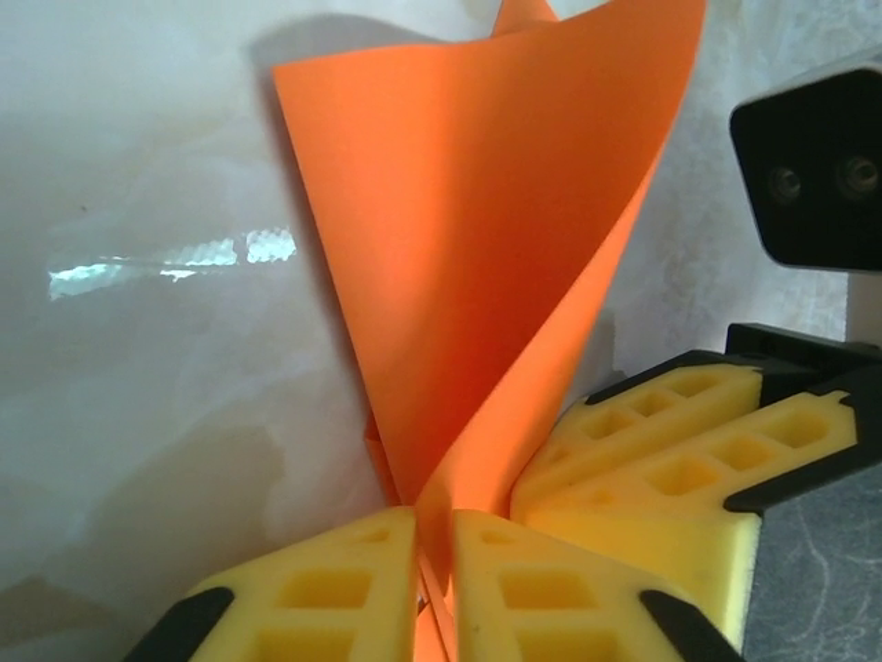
> Say how far the tool tip is from the paper at (x=469, y=248). A rough figure will do. Spell it out.
Fifty millimetres
